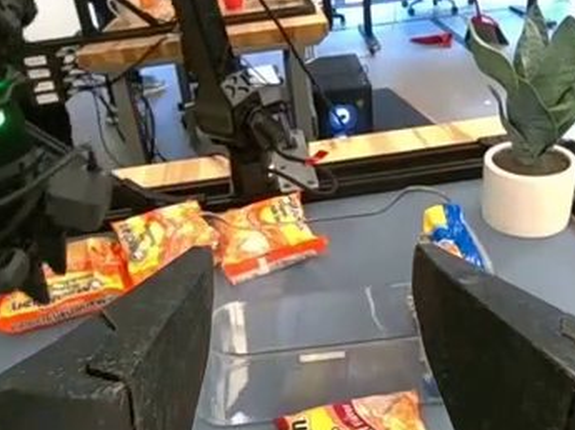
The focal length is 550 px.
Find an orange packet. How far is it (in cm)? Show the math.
Position in the image: (95, 282)
Endpoints: (3, 332), (121, 251)
Size in pixels = sqrt((121 - 3)**2 + (332 - 251)**2) = 143 px
Real size ~ 14.3 cm
Distance = focal length * real size / size in pixels = 550 * 14.3 / 143 = 55.0 cm
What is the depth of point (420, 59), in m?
3.77
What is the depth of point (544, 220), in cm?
57.8
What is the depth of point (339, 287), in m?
0.56
